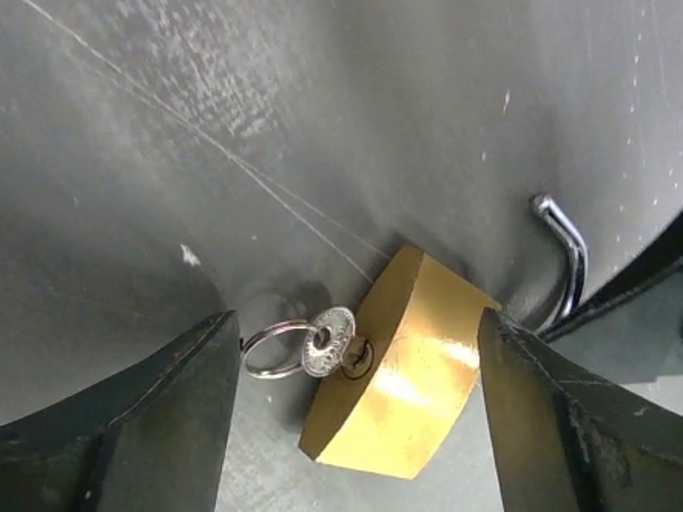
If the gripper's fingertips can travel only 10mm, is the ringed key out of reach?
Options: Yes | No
Yes
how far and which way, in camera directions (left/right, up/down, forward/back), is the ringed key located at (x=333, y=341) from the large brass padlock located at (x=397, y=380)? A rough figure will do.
left 18mm; up 12mm; back 6mm
